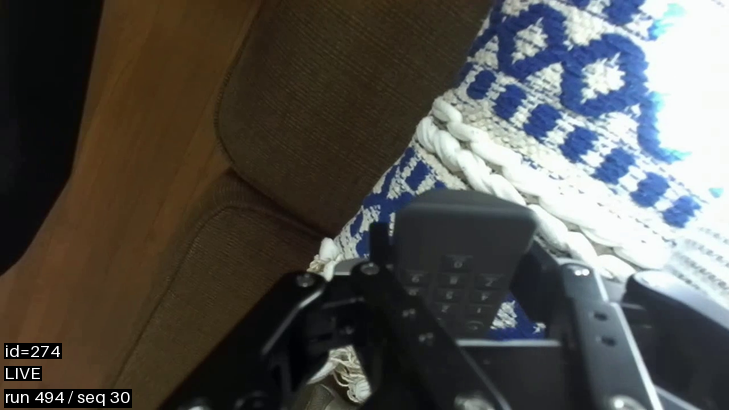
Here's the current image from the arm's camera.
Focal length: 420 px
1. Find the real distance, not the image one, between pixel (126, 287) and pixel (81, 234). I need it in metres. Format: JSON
{"answer_m": 0.171}
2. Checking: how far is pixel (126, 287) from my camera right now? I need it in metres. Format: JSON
{"answer_m": 1.098}
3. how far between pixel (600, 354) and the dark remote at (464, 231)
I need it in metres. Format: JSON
{"answer_m": 0.056}
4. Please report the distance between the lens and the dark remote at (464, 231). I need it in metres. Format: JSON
{"answer_m": 0.133}
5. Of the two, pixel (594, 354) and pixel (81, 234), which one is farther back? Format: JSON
{"answer": "pixel (81, 234)"}
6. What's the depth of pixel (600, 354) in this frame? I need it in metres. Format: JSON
{"answer_m": 0.084}
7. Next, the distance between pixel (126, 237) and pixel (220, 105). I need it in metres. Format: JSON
{"answer_m": 0.805}
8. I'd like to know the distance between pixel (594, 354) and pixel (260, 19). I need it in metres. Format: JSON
{"answer_m": 0.367}
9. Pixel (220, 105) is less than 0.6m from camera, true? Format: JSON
{"answer": true}
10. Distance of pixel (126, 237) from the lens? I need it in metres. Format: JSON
{"answer_m": 1.046}
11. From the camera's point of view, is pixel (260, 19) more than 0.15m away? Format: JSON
{"answer": true}
